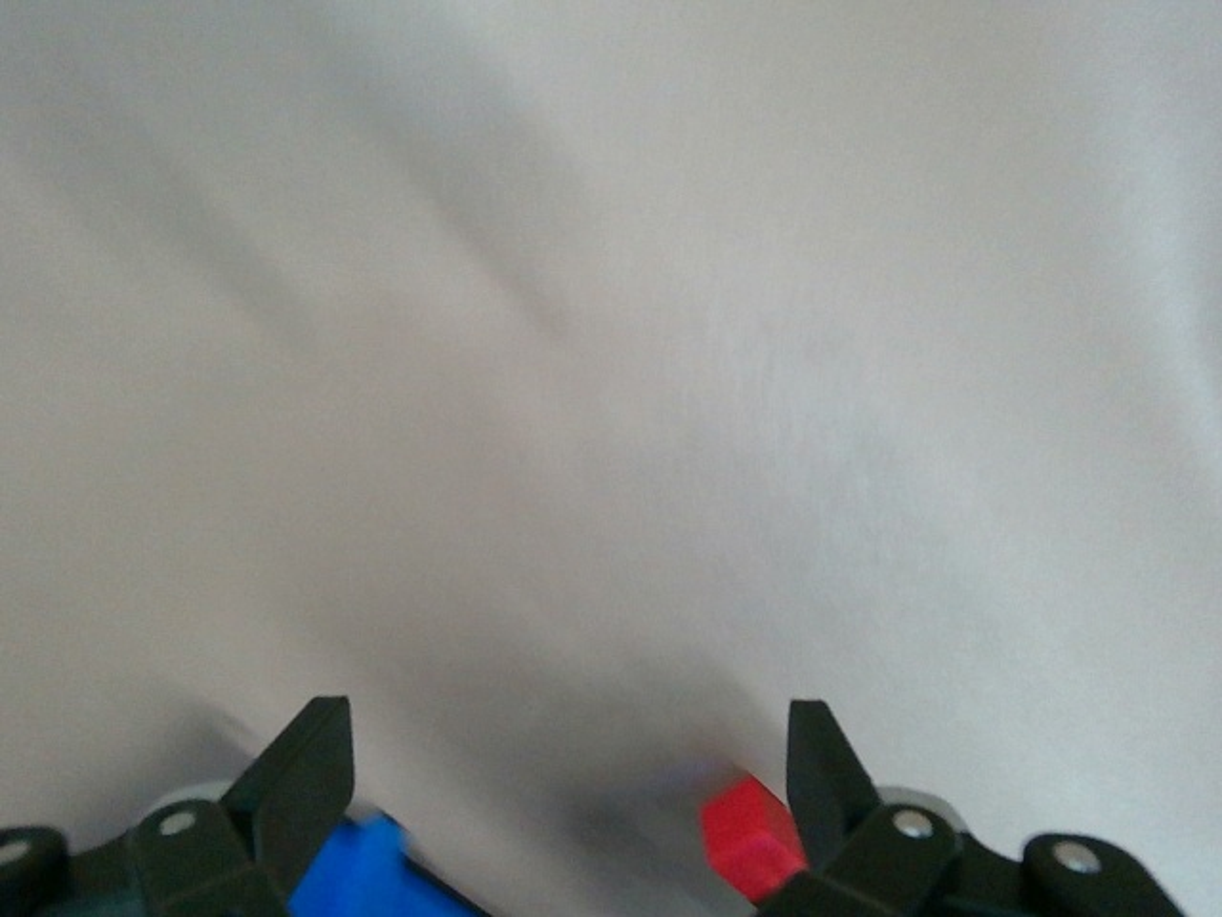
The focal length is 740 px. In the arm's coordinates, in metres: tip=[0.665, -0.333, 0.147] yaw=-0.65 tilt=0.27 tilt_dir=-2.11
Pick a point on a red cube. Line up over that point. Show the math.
Red cube: pixel (751, 839)
Going straight down, the gripper lands at: (578, 489)
Gap right in the image ≈ 0.073 m
Gap up in the image ≈ -0.168 m
Image right, in the arm's axes = (cos(yaw), sin(yaw)) = (cos(-0.65), sin(-0.65)) = (0.796, -0.605)
Image up, in the arm's axes = (-sin(yaw), cos(yaw)) = (0.605, 0.796)
Move = gap right × image right + gap up × image up = 0.073 × (0.796, -0.605) + (-0.168) × (0.605, 0.796) = (-0.044, -0.178) m
Target = tip + move = (0.665, -0.333) + (-0.044, -0.178) = (0.621, -0.511) m
Length of the move = √((-0.044)² + (-0.178)²) = 0.183 m
Lined up before moving (within 0.02 m)? 0.183 ≥ 0.02, so no
